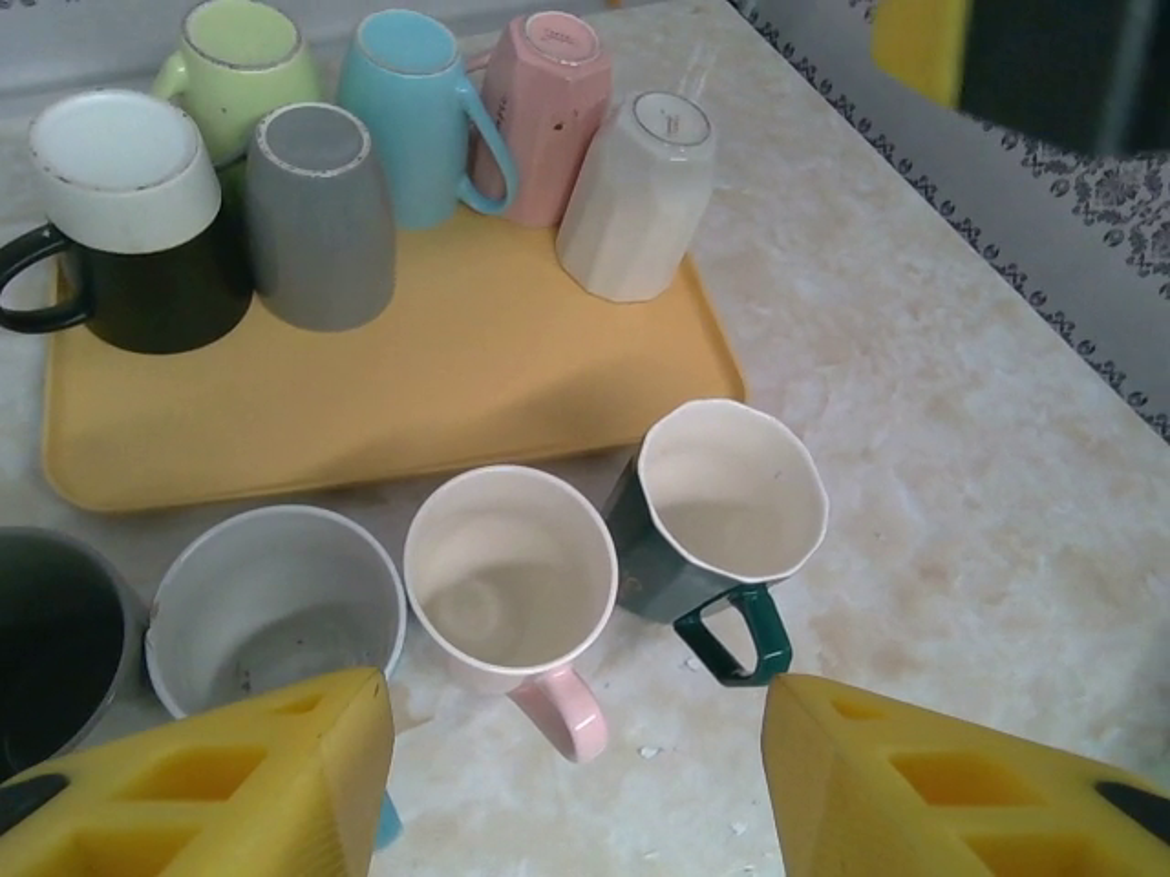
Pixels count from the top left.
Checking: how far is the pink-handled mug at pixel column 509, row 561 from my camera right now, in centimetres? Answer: 33.3
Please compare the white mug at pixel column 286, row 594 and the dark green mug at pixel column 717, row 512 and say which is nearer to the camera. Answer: white mug
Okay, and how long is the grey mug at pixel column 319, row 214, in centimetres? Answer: 11.7
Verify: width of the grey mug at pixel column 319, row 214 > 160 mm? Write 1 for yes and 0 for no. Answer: 0
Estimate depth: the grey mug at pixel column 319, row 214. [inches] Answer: 13.6
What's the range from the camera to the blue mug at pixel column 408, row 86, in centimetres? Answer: 37.9
